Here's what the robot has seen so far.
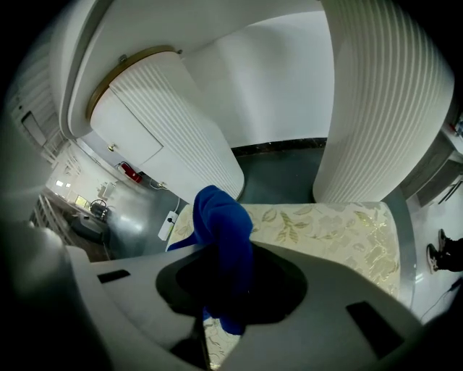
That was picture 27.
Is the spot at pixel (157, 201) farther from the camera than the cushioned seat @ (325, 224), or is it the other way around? the spot at pixel (157, 201)
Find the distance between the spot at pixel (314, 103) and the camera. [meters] approximately 0.399 metres
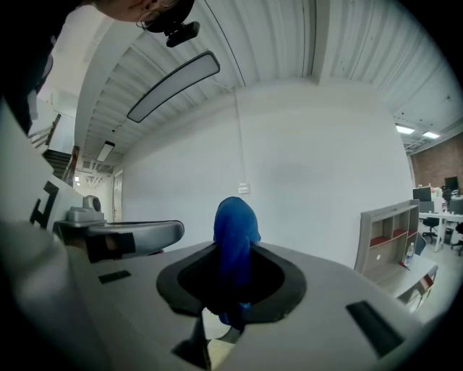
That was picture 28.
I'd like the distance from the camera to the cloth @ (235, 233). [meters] approximately 0.090 metres
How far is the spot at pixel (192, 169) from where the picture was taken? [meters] approximately 1.113 metres
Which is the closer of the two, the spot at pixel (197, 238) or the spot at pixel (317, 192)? the spot at pixel (317, 192)
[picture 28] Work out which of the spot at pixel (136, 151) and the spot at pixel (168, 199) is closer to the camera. the spot at pixel (168, 199)
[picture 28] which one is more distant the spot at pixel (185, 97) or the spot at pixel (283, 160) the spot at pixel (185, 97)
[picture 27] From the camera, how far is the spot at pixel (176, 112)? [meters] approximately 0.252 metres
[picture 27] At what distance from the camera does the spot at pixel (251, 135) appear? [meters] approximately 0.681 metres
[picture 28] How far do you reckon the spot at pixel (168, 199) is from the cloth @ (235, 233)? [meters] approximately 1.390 metres
